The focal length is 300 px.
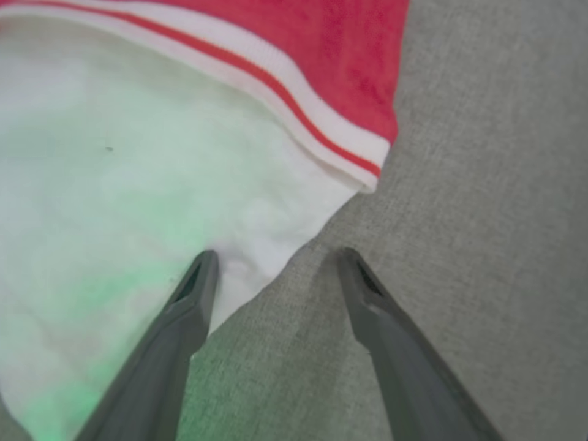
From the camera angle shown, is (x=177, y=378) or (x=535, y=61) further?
(x=535, y=61)

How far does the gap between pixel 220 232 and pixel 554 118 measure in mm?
146

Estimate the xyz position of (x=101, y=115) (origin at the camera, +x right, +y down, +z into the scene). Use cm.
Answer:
(-6.4, -3.5, 9.5)

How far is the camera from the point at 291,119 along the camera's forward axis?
9.8 cm

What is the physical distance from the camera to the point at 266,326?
0.342ft

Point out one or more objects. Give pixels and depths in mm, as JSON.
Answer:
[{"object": "white sleeve", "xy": [73, 184], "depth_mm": 95}]

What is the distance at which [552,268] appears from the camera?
0.12 meters

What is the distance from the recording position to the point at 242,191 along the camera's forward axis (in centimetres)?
10.0

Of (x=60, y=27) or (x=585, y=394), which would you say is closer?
(x=60, y=27)

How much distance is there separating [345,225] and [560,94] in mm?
114

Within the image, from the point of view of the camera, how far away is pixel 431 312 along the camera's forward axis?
11.4cm

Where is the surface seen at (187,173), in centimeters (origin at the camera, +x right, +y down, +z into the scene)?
(-3.6, -1.6, 9.9)

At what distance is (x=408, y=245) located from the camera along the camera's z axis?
0.11 metres

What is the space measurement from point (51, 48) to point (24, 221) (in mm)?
58

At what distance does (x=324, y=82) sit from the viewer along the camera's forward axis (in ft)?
0.34

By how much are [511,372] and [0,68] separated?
217mm

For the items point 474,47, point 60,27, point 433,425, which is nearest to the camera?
point 433,425

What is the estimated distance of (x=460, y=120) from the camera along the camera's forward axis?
0.12 meters
